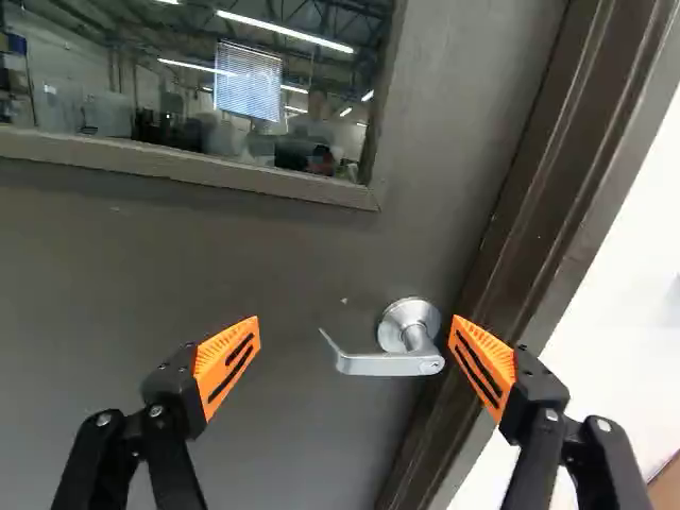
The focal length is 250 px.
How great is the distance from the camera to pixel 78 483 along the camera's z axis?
7.8 centimetres

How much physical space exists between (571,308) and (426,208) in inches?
7.30

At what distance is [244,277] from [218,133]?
0.445ft

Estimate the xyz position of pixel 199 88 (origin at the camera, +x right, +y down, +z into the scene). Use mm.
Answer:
(-121, -144, 203)

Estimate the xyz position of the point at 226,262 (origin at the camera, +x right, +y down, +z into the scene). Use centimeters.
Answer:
(-12.3, -0.4, 25.7)

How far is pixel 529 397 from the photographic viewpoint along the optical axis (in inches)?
4.28

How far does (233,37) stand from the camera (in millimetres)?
193

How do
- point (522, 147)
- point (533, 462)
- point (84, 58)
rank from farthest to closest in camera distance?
1. point (522, 147)
2. point (84, 58)
3. point (533, 462)

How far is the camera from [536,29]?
21.9 cm

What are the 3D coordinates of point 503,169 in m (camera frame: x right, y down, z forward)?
(0.166, -0.104, 0.270)

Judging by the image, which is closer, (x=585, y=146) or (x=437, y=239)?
(x=585, y=146)

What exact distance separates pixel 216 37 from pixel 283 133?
8.0cm

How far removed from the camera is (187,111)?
208 mm

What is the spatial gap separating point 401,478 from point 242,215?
47.7cm

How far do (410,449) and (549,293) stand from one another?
324 mm

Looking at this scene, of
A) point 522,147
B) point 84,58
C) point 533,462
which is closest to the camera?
point 533,462

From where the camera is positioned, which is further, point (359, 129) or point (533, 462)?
point (359, 129)

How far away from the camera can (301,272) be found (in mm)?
276

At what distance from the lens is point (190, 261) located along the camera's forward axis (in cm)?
25.0

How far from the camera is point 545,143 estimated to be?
238 mm

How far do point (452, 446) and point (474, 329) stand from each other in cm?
27.4

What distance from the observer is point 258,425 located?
0.344 m
